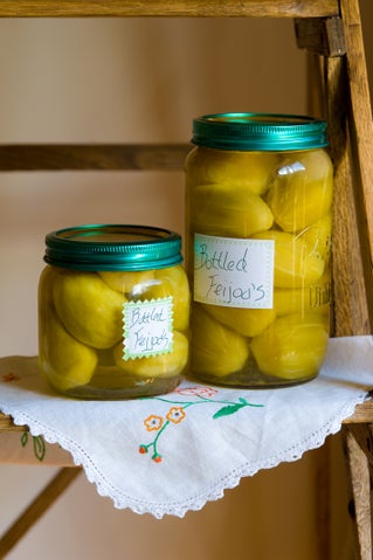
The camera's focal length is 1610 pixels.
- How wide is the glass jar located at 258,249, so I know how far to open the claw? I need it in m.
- Around 0.094 m.
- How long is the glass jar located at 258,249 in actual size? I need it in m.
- Around 0.178 m.
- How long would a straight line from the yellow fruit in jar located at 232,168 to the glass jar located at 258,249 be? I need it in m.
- Around 0.055 m.
